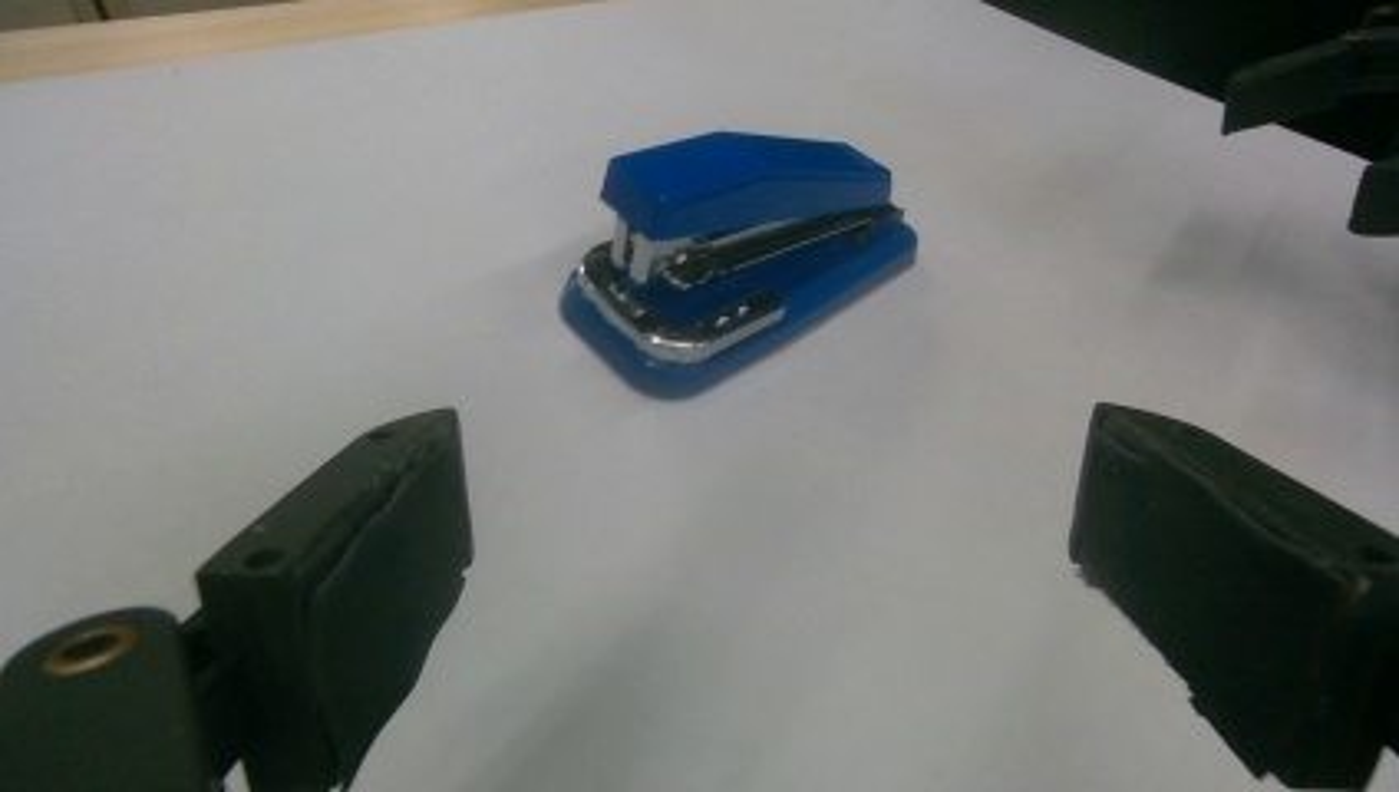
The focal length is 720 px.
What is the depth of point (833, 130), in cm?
34.4
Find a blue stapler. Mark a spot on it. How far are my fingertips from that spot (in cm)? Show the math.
Where the fingertips would meet: at (760, 444), depth ≈ 11.4 cm
Blue stapler: at (760, 235), depth ≈ 22.1 cm
Ahead = object depth − fingertip depth = 22.1 − 11.4 = 10.7 cm
Right of the fingertips ≈ 0.9 cm
Down from the fingertips ≈ -5.7 cm
Distance = √(ahead² + right² + down²) = √(10.7² + 0.9² + (-5.7)²) = 12.2 cm
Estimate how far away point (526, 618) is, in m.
0.15
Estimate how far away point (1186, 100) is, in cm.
46.0
